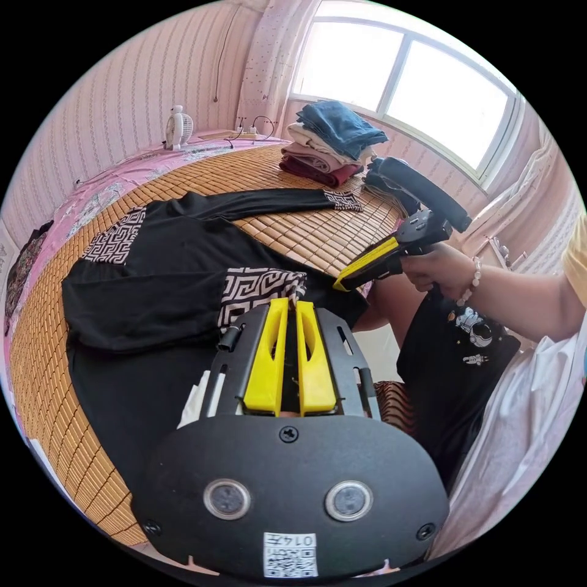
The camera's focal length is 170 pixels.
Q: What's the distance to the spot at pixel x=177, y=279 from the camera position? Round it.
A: 25cm
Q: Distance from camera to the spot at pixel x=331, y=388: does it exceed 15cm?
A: no
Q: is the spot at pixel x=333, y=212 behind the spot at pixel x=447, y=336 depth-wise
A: yes
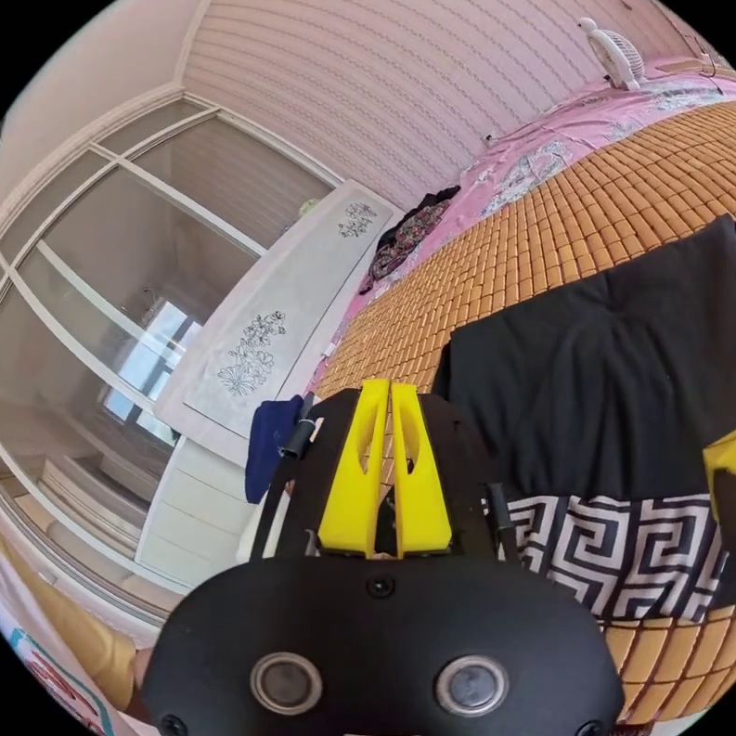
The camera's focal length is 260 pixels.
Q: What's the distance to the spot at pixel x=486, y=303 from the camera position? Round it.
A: 40cm
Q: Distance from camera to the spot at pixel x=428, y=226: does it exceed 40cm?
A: yes
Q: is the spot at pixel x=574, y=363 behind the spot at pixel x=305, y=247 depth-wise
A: no
